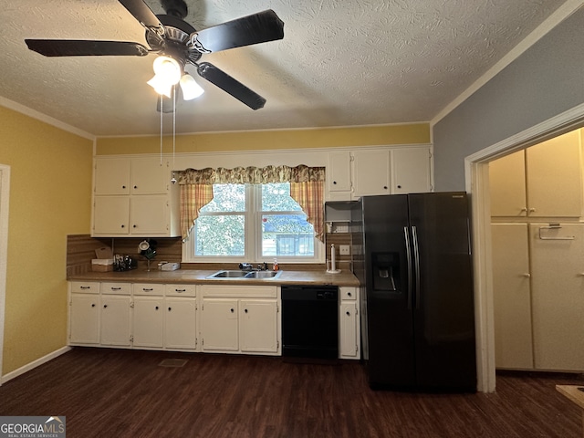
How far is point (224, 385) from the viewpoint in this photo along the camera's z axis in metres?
2.23

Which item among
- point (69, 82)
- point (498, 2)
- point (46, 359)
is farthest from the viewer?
point (46, 359)

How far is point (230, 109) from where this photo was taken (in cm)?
248

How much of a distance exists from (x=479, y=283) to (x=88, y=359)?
395 cm

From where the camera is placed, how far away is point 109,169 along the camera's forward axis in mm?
3162

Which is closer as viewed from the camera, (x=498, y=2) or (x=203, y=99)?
(x=498, y=2)

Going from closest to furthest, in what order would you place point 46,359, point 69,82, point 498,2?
1. point 498,2
2. point 69,82
3. point 46,359

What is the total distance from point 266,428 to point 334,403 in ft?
1.88

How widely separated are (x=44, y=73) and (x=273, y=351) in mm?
3092

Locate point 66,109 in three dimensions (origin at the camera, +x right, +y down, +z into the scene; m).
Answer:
(-2.23, -1.09, 2.47)

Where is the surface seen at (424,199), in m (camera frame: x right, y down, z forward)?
(1.15, -0.17, 2.16)

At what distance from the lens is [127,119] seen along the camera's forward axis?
2.71m

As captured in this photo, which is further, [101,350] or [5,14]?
[101,350]

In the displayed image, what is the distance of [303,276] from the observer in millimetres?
2777

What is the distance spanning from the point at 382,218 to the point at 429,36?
4.32ft

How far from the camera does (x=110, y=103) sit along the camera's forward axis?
2.36 meters

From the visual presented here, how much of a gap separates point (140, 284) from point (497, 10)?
3647 mm

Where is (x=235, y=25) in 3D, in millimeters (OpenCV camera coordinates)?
(-238, -821, 1059)

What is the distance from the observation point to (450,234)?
2.14 metres

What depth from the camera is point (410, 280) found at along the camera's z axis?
2.13 m

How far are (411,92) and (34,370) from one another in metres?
4.42

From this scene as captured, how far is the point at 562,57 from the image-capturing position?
54.1 inches

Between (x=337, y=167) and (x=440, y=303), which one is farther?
(x=337, y=167)
